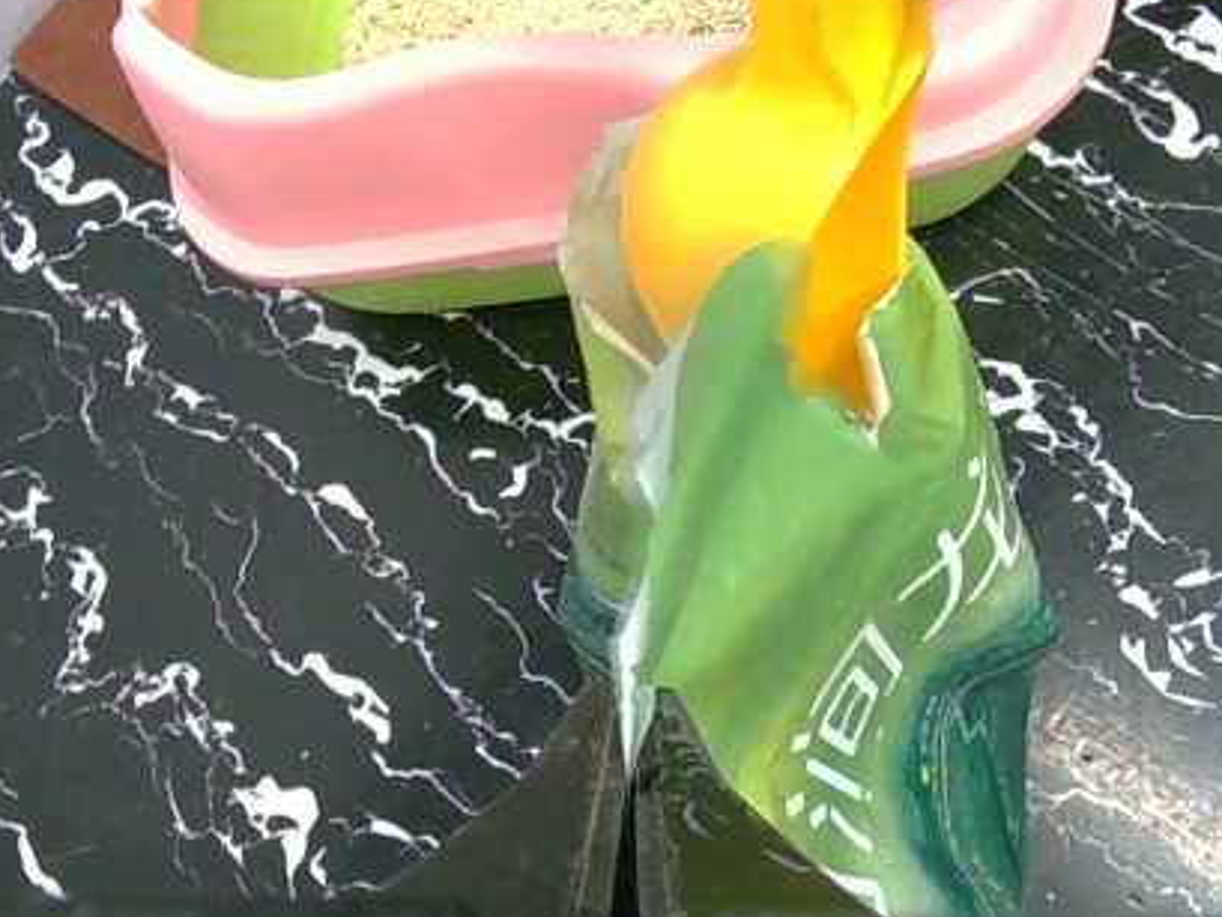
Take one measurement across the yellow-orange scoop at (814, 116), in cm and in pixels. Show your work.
Real span ~ 3.9 cm
Edges: (667, 100), (914, 128)
Span in pixels = sqrt((914 - 667)**2 + (128 - 100)**2) = 249 px
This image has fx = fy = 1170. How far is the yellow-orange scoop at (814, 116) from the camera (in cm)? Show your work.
Distance = focal length * real span / span in pixels = 1170 * 3.9 / 249 = 18.3 cm
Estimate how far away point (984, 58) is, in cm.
36.5
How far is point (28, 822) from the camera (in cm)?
48.7
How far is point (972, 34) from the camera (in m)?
0.365
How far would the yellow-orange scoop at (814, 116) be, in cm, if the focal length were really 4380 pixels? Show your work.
Distance = focal length * real span / span in pixels = 4380 * 3.9 / 249 = 68.6 cm
